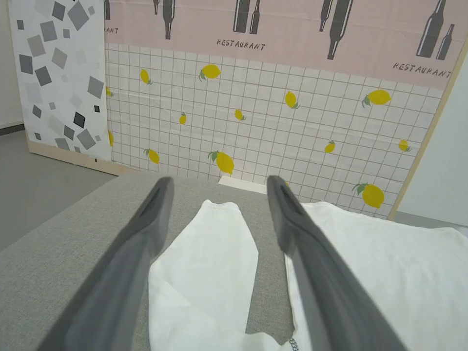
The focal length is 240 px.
- How long is the lemon-print partition at column 270, row 122, as best you can tell?
1. 1269 millimetres 2. 1810 millimetres
- 1. 1269 millimetres
- Tell me if the lemon-print partition at column 270, row 122 would slide into a 1000 millimetres opening without touching the sides.
1. Yes 2. No
- 1. Yes
- Let me check the distance from the lemon-print partition at column 270, row 122 to the sleeve at column 202, row 263.
1. 743 millimetres 2. 241 millimetres 3. 137 millimetres 4. 423 millimetres
- 1. 743 millimetres
- Guess how far the lemon-print partition at column 270, row 122 is from the lens.
1. 937 millimetres 2. 496 millimetres 3. 262 millimetres 4. 1770 millimetres
- 1. 937 millimetres
